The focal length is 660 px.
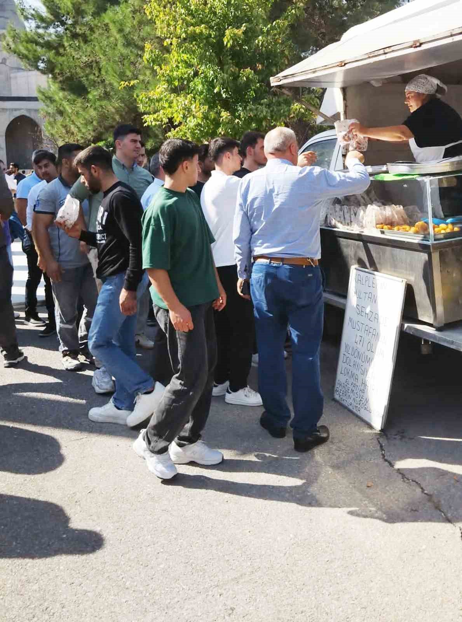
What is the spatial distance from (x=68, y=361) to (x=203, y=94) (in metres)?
9.30

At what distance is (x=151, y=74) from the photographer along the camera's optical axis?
18.0 m

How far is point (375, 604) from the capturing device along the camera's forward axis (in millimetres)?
2703

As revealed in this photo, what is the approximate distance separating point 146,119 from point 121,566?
15.1 m

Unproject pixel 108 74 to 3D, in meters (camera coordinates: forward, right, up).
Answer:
(19.69, -3.66, 7.10)

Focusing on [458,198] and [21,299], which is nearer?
[458,198]

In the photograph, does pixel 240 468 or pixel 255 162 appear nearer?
pixel 240 468

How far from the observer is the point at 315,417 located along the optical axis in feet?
13.7

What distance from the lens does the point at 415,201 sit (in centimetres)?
444

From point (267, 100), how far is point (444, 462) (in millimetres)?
11417

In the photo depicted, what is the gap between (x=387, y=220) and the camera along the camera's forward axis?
15.2 feet

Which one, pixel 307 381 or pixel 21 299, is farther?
pixel 21 299

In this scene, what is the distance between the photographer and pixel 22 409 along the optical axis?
513cm

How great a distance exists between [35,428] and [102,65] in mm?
17923

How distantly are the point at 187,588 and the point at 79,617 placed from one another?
1.52ft

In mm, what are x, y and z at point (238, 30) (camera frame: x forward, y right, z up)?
(13258, 157, 5663)

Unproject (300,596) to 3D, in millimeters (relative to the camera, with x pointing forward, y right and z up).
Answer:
(2777, 294, -1206)

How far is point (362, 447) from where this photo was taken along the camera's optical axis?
422cm

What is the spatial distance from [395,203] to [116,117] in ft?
58.2

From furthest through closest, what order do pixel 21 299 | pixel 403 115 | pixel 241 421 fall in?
1. pixel 21 299
2. pixel 403 115
3. pixel 241 421

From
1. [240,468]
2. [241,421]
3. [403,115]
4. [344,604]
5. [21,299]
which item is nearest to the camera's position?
[344,604]

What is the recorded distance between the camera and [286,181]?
3.99 meters

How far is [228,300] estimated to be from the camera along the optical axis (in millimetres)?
4957
